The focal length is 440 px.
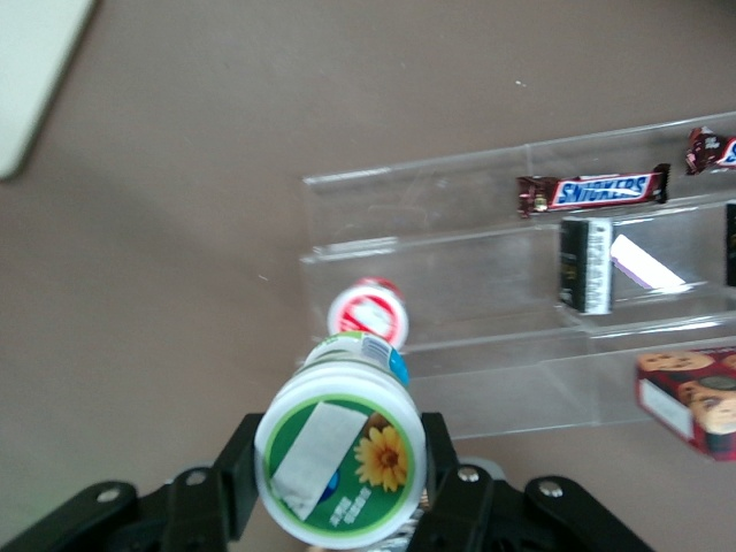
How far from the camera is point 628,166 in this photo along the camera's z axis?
18.19 inches

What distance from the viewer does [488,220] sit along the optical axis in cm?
47.8

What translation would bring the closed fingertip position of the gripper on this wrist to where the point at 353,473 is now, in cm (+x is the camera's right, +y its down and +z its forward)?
(0.4, 0.6, -2.2)

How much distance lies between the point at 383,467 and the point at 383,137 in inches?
15.80

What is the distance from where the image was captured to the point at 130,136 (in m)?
0.49

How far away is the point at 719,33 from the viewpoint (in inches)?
17.54

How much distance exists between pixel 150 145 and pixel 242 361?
0.27 meters

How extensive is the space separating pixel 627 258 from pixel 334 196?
0.32 m

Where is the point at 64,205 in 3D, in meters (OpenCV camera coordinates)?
(-0.357, -0.083, 0.507)

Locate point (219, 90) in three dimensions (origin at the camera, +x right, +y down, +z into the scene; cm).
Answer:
(-16.9, -20.4, 48.2)

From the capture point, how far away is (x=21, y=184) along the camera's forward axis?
50.8 centimetres

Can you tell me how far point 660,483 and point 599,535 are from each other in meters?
0.54

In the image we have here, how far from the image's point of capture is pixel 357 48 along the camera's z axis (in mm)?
469

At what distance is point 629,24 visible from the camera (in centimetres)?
45.0

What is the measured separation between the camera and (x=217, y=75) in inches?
18.92

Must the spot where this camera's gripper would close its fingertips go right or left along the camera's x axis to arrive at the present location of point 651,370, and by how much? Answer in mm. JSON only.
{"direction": "right", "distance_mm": 208}

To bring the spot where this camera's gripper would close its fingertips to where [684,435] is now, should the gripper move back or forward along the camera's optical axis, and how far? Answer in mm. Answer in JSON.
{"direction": "forward", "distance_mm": 124}

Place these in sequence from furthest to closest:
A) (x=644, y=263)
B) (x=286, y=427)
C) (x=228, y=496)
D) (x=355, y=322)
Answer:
(x=644, y=263)
(x=355, y=322)
(x=286, y=427)
(x=228, y=496)

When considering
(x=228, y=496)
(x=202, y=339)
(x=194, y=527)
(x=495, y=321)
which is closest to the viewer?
(x=194, y=527)

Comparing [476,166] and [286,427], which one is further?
[476,166]

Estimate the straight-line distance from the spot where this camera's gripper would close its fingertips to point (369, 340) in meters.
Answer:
0.05

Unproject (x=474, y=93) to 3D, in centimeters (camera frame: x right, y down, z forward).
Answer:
(10.6, -19.3, 46.6)

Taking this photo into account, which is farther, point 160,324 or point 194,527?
point 160,324

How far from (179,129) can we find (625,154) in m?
0.48

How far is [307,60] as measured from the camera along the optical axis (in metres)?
0.47

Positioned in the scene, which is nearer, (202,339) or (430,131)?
(430,131)

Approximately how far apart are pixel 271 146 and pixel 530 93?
0.28 m
